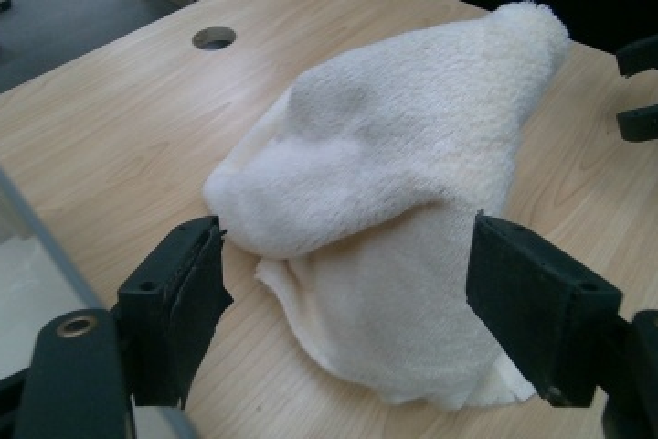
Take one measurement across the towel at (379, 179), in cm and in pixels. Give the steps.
True size: about 17.5 cm
Edge pixels: (358, 382), (394, 37)
Size in pixels = sqrt((394 - 358)^2 + (382 - 37)^2) = 347 px
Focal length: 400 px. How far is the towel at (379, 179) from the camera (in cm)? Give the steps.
Distance from the camera = focal length * true size / size in pixels = 400 * 17.5 / 347 = 20.2 cm
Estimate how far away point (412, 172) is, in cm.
16.7
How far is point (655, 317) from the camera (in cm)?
6.2
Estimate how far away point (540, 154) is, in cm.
32.5
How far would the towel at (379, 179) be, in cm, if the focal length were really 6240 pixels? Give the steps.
Distance from the camera = focal length * true size / size in pixels = 6240 * 17.5 / 347 = 314.7 cm
